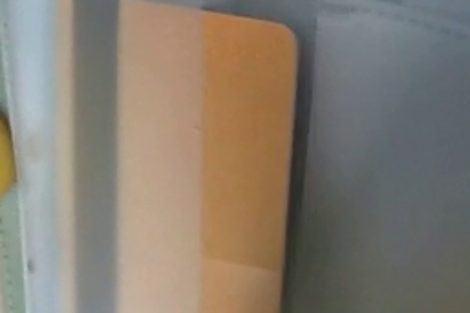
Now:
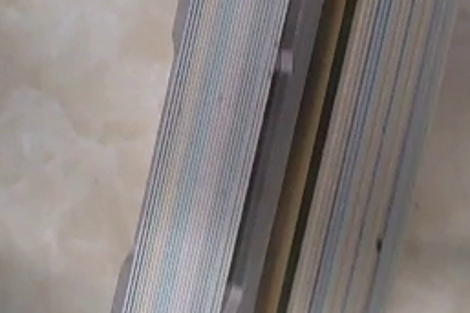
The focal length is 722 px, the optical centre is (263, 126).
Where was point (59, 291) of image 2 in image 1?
out of view
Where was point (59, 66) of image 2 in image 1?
out of view
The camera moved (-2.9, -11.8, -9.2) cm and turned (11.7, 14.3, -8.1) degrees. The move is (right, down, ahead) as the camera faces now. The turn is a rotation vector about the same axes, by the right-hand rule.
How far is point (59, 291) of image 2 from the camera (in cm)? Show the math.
Match in image 1: out of view, so can't triangulate
Depth ≈ 23.5 cm
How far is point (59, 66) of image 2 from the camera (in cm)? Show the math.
Match in image 1: out of view, so can't triangulate
Depth ≈ 24.3 cm
